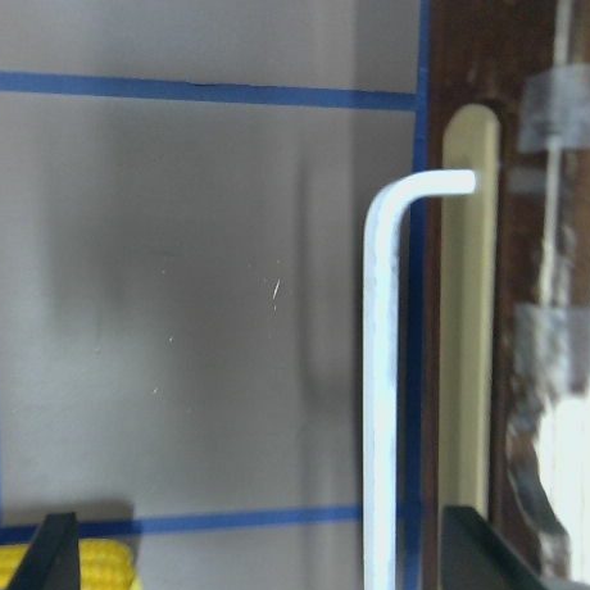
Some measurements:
Centering the tool tip on the blue tape at [207, 522] calls for a sideways translation of 1.5 centimetres left.
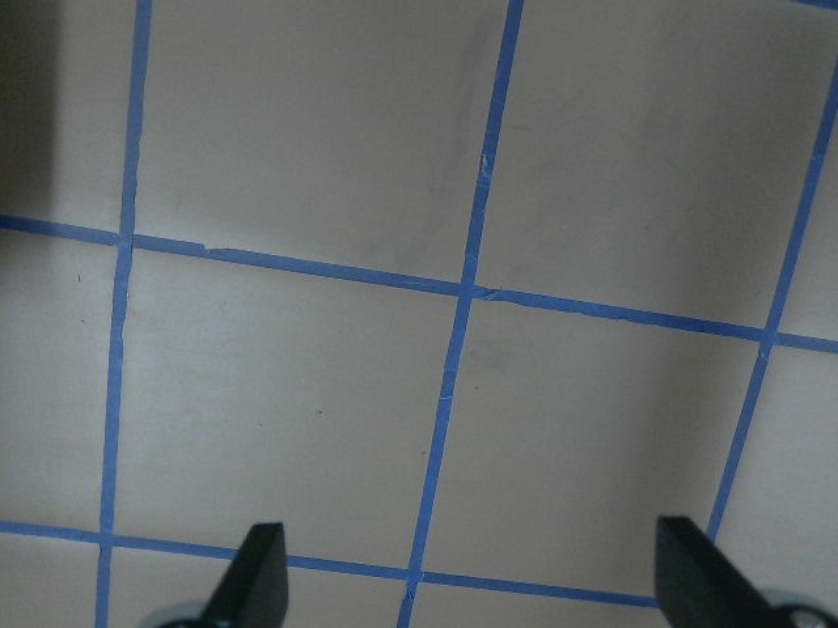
Centering the tool tip on the blue tape at [809, 189] calls for a sideways translation of 27.7 centimetres right.
